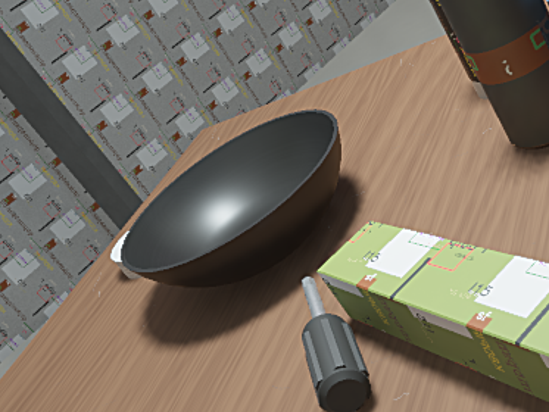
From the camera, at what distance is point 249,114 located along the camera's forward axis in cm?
85.7

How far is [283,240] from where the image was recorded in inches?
19.97

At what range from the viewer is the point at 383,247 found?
411 millimetres

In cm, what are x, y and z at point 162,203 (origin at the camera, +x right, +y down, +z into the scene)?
(-8.0, -0.1, 62.6)

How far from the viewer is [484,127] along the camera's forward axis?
537 mm

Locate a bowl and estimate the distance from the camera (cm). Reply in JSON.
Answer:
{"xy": [239, 202], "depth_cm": 63.3}

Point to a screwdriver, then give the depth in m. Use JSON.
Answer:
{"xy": [333, 358], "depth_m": 0.376}

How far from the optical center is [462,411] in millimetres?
337

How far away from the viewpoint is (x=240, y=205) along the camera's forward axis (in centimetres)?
63.1

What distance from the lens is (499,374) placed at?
0.33 m

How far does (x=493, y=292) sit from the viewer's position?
330mm
